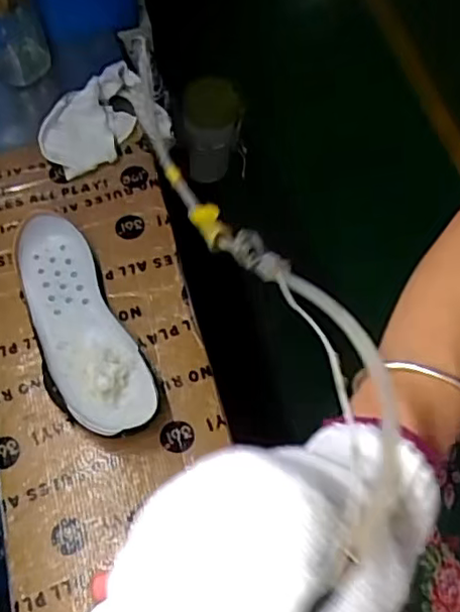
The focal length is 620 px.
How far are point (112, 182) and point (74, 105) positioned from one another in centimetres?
10.5

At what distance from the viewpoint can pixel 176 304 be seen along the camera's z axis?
667mm

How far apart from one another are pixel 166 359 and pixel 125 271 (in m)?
0.113

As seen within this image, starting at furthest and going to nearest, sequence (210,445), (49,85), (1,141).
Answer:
(1,141) > (49,85) > (210,445)

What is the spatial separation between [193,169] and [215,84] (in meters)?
0.129

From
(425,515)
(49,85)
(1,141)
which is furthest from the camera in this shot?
(1,141)

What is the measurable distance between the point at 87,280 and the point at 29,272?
64 mm

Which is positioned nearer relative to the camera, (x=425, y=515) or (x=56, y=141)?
(x=425, y=515)

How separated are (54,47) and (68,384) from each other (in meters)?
0.459

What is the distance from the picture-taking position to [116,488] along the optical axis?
57.3 centimetres

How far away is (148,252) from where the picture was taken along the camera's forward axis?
0.693 meters

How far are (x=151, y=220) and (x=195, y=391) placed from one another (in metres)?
0.210

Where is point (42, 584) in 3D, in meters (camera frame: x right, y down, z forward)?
(-0.169, 0.252, 0.526)

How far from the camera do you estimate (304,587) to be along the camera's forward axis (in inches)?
6.97

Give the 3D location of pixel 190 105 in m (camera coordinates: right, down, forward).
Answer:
(-0.057, -0.267, 0.863)

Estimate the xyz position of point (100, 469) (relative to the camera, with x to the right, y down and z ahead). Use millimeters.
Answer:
(-126, 159, 580)

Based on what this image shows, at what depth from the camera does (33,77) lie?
77.4cm

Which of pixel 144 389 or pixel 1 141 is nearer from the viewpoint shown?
pixel 144 389

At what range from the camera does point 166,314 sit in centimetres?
66.2

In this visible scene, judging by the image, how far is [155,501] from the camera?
216 millimetres

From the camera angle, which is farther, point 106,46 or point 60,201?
point 106,46

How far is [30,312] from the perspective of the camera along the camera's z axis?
62.7 centimetres

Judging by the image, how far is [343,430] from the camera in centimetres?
27.8
